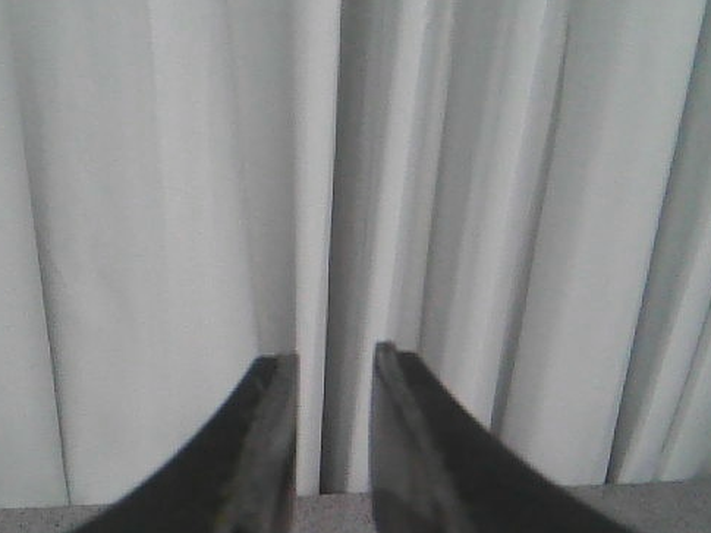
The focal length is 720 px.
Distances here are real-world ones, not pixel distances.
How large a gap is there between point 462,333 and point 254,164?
0.26m

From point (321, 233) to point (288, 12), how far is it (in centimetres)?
18.8

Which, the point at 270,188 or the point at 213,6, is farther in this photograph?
the point at 270,188

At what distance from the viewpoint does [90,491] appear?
686 millimetres

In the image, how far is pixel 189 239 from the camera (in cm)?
61.2

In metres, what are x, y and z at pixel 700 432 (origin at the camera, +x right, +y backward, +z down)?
(0.373, -0.806, 0.179)

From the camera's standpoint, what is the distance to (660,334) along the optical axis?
75.1cm

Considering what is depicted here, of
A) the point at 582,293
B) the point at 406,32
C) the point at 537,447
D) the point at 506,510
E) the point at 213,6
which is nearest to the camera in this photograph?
the point at 506,510

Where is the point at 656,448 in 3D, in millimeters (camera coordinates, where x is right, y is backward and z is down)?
(322, -799, 195)

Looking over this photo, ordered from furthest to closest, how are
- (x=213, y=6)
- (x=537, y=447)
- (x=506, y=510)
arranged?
1. (x=537, y=447)
2. (x=213, y=6)
3. (x=506, y=510)

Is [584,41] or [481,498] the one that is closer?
[481,498]

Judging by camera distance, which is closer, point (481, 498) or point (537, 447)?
point (481, 498)

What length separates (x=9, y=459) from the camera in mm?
645

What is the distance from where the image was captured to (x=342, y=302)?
696mm

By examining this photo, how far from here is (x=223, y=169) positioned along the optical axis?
59.3cm

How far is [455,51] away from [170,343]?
361 mm

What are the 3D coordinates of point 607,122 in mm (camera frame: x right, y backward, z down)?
(231, -665, -133)

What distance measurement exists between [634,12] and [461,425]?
2.082ft

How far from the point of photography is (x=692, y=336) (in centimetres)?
75.2

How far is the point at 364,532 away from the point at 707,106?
509 mm

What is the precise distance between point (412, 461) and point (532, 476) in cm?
1.5

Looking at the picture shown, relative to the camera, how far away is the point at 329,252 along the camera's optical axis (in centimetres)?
67.5

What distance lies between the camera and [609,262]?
0.70 meters
